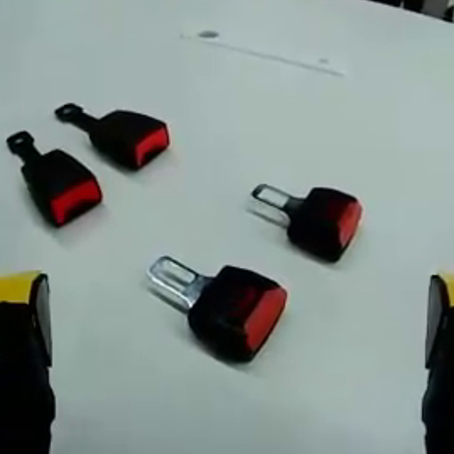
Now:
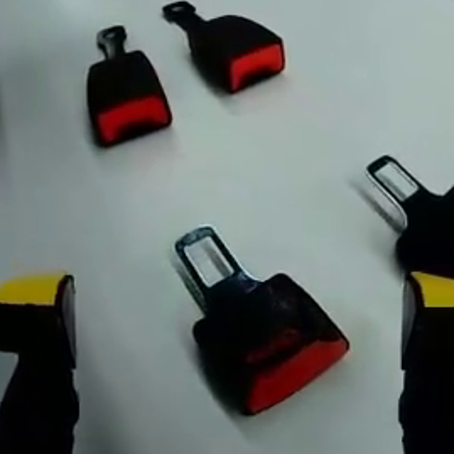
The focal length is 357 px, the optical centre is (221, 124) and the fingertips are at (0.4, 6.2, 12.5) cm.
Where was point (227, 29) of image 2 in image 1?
[120, 122]
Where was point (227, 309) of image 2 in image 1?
[202, 293]
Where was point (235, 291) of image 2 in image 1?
[202, 284]
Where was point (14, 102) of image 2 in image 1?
out of view
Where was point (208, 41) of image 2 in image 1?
[106, 134]
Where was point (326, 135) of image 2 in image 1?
[215, 183]
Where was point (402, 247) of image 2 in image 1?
[291, 235]
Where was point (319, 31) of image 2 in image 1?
[184, 111]
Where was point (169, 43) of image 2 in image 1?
[75, 140]
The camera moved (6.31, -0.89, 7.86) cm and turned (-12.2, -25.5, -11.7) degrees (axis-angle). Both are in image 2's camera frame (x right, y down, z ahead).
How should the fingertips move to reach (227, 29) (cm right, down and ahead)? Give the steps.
In image 1: (120, 122)
Lens distortion: small
Without the rotation = (120, 122) rotated by (12.2, 25.5, 11.7) degrees = (292, 41)
Parallax in x = 292 - 227 = 65 px
Pixels from centre = 292 - 221 = 71 px
Depth = (focal length * move right - pixels from centre * move ahead) / parallax = (357 * 6.31 - 71 * 7.86) / 65 = (2252.67 - 558.06) / 65 = 1694.61 / 65 = 26.1 cm
Right of the camera ≈ 0.4 cm
Down from the camera ≈ -7.1 cm
From the fingertips = (right, down, depth) - fingertips = (0.4, -7.1, 26.1) - (0.4, 6.2, 12.5) = (0.0, -13.3, 13.6) cm
Would closing now pinch that exact spot? no
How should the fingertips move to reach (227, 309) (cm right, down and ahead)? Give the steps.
In image 1: (202, 293)
Lens distortion: large, but it has little effect on this depth
Without the rotation = (202, 293) rotated by (12.2, 25.5, 11.7) degrees = (336, 223)
Parallax in x = 336 - 227 = 109 px
Pixels from centre = 336 - 221 = 115 px
Depth = (focal length * move right - pixels from centre * move ahead) / parallax = (357 * 6.31 - 115 * 7.86) / 109 = (2252.67 - 903.9) / 109 = 1348.77 / 109 = 12.4 cm
Right of the camera ≈ 0.2 cm
Down from the camera ≈ 7.1 cm
From the fingertips = (right, down, depth) - fingertips = (0.2, 7.1, 12.4) - (0.4, 6.2, 12.5) = (-0.2, 0.9, -0.1) cm
Would closing now pinch that exact spot? yes
